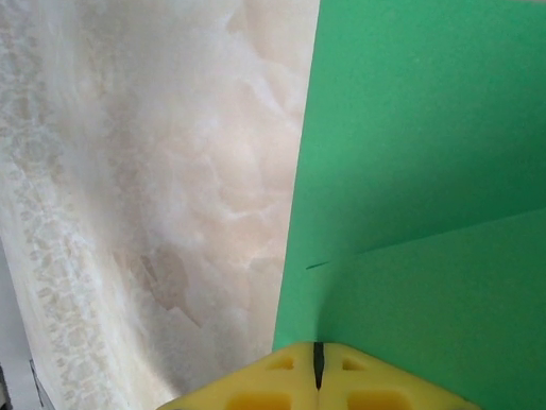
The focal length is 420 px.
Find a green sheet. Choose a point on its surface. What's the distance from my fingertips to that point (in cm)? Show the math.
Where the fingertips would meet: pixel (321, 365), depth ≈ 9.3 cm
Green sheet: pixel (471, 115), depth ≈ 5.9 cm
Forward = object depth - fingertip depth = 5.9 - 9.3 = -3.4 cm
Right of the fingertips ≈ 2.1 cm
Down from the fingertips ≈ -4.8 cm
Straight-line distance = sqrt(forward^2 + right^2 + down^2) = sqrt((-3.4)^2 + 2.1^2 + (-4.8)^2) = 6.2 cm
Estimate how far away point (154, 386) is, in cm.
19.5
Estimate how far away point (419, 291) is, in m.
0.07
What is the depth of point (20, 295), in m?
0.51
